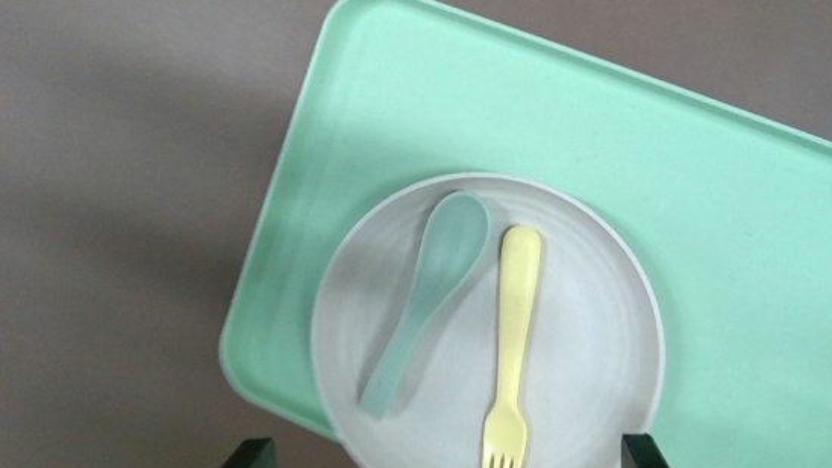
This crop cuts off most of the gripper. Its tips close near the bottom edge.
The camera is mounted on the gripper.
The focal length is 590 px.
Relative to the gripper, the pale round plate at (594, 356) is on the right.
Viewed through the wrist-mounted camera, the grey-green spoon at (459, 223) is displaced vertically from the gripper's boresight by 46 mm up.
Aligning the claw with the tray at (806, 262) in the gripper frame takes 186 mm right and 26 mm up.
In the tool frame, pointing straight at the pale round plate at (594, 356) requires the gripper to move down.
